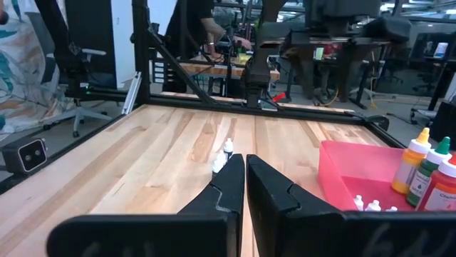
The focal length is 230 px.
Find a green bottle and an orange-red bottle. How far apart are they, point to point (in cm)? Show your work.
Green bottle: at (439, 154), depth ~ 34.0 cm
Orange-red bottle: at (437, 200), depth ~ 32.2 cm
Difference across the image ~ 6.5 cm
Depth difference = 34.0 - 32.2 = 1.8 cm
Total distance = sqrt(difference across the image**2 + depth difference**2) = sqrt(6.5**2 + 1.8**2) = 6.7 cm
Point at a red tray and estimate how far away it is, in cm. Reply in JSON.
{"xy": [358, 166], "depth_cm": 44.0}
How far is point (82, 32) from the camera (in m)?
2.975
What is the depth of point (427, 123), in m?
3.459
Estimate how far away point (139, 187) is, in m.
0.372
